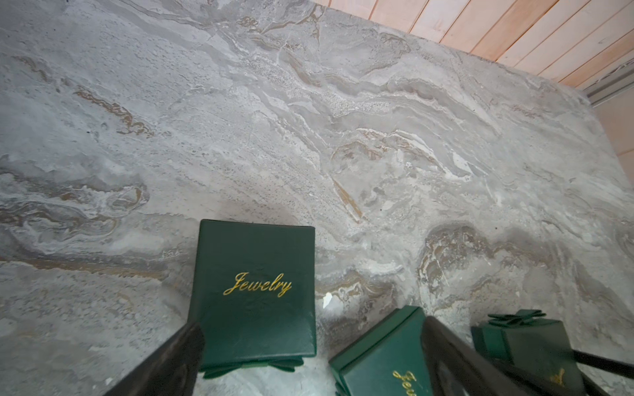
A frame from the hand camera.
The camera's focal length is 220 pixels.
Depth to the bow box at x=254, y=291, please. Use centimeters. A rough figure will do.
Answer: 15 cm from the camera.
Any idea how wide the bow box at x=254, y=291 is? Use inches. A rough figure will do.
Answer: Somewhere near 3 in.
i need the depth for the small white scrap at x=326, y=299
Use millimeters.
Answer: Its depth is about 197 mm.
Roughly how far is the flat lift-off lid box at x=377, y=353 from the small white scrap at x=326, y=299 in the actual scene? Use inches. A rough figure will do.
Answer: About 2 in.
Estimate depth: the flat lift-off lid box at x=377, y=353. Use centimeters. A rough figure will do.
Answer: Close to 16 cm.
